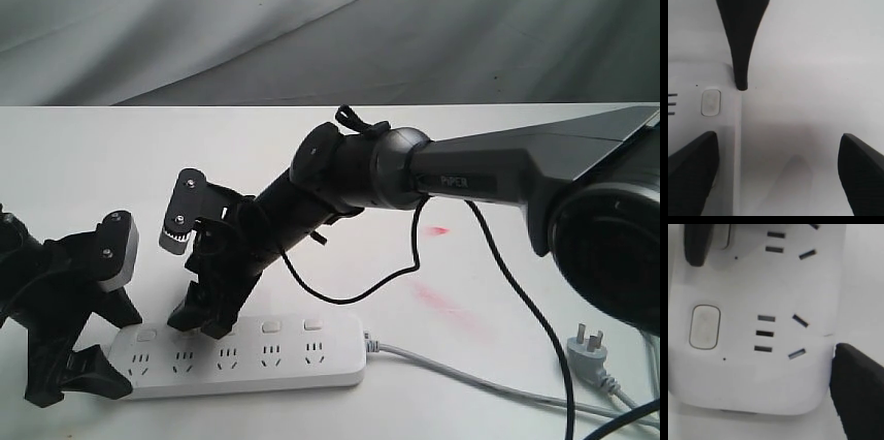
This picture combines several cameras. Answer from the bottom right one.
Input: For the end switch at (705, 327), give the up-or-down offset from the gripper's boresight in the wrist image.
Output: Go 21 millimeters up.
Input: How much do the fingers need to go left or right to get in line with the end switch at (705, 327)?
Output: It comes to 18 millimeters to the left.
